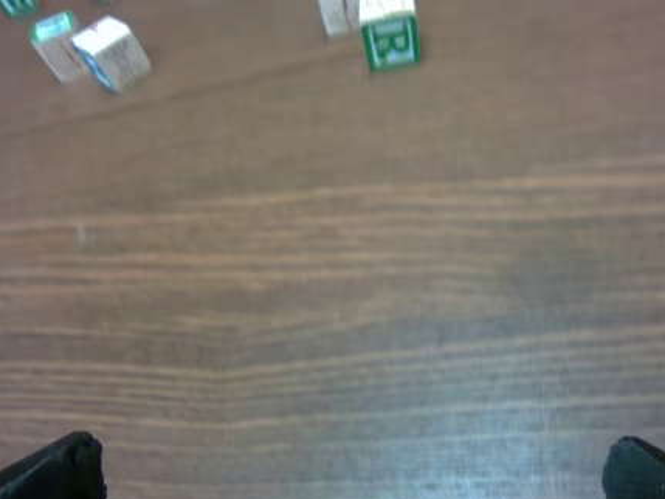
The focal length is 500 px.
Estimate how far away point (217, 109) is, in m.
0.294
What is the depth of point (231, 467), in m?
0.168
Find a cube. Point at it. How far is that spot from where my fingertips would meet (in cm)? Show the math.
Where the fingertips would meet: pixel (364, 461), depth ≈ 9.5 cm
Cube: pixel (110, 48), depth ≈ 31.2 cm
Ahead = object depth − fingertip depth = 31.2 − 9.5 = 21.7 cm
Right of the fingertips ≈ -15.9 cm
Down from the fingertips ≈ -17.7 cm
Total distance = √(ahead² + right² + down²) = √(21.7² + (-15.9)² + (-17.7)²) = 32.2 cm
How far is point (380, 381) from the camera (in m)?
0.175
